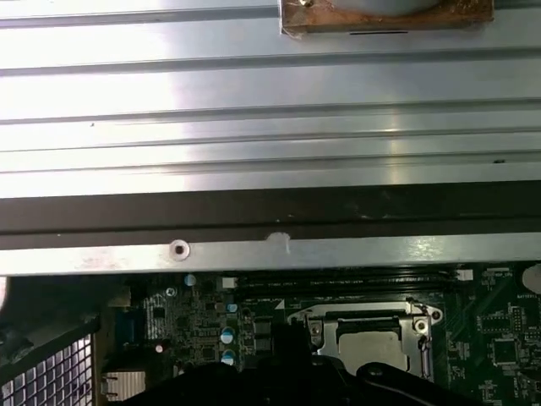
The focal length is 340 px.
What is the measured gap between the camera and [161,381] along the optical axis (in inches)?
8.51

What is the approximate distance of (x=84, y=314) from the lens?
0.150m

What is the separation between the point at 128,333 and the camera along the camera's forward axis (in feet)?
0.708

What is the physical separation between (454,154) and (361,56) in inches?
4.11

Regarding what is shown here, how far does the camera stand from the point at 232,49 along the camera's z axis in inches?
10.06

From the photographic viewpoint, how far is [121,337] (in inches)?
8.37

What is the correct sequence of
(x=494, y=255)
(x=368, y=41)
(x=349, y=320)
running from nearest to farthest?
1. (x=494, y=255)
2. (x=349, y=320)
3. (x=368, y=41)

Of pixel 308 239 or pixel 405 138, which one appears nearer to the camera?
pixel 308 239

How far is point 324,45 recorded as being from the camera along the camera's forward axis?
0.835ft

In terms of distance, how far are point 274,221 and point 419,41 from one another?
248 millimetres

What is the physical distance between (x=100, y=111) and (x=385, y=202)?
25.0 centimetres

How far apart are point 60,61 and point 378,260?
0.286 m

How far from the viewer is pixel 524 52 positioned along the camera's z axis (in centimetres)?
25.5

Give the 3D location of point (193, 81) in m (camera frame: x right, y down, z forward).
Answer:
(-0.057, -0.096, 0.256)

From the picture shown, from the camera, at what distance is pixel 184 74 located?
256 millimetres

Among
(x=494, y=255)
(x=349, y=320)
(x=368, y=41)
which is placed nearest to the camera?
(x=494, y=255)

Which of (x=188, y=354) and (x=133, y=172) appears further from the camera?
(x=133, y=172)

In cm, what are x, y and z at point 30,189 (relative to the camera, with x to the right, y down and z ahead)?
(-18.7, -1.4, 26.0)

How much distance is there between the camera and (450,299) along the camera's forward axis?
0.222 metres

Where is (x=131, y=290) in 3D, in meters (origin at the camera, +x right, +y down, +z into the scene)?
(-0.083, 0.051, 0.202)

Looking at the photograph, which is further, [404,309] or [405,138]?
[405,138]

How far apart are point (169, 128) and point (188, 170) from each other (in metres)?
0.035

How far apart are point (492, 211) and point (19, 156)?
0.309 meters
